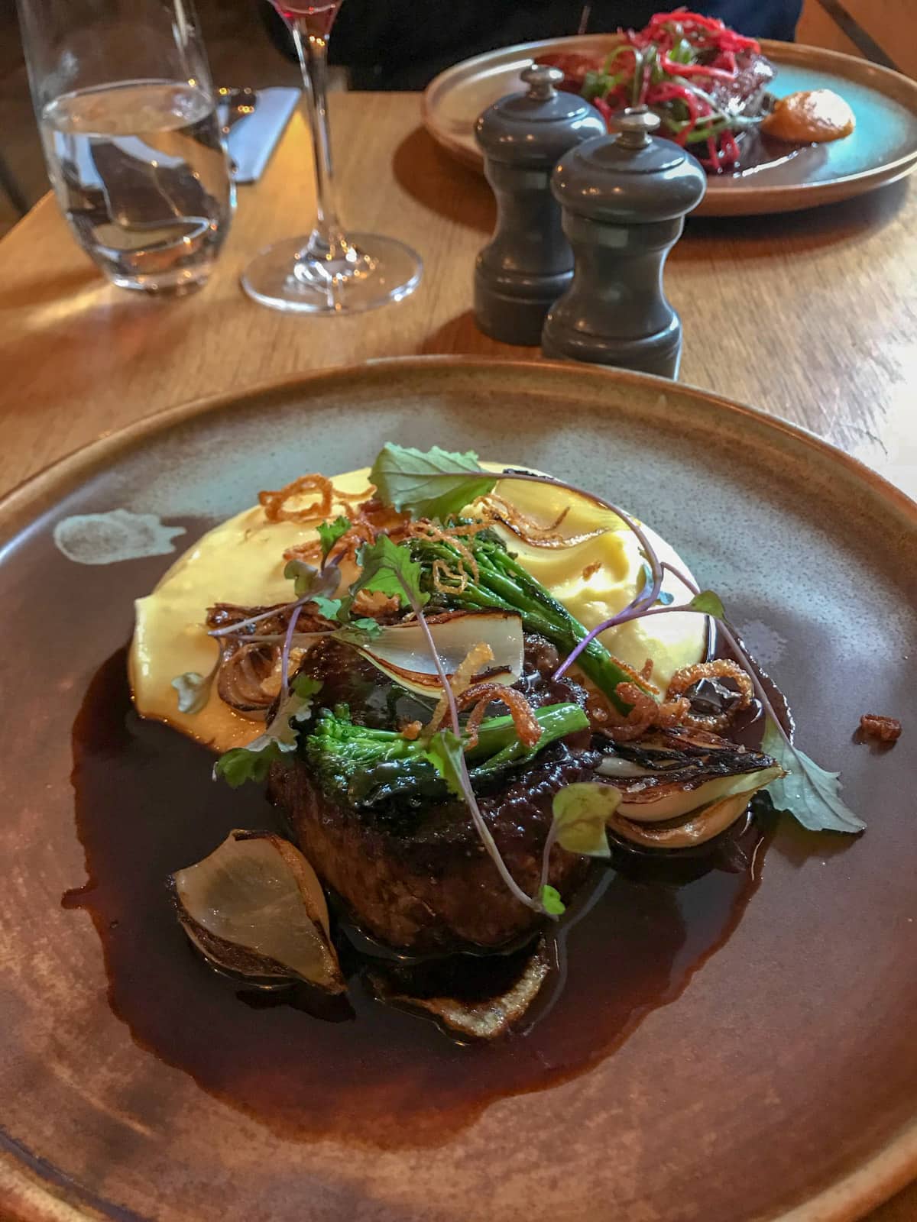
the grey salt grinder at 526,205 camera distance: 55.4 centimetres.
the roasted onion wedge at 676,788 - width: 3.0 centimetres.
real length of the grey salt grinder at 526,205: 10.6 centimetres.
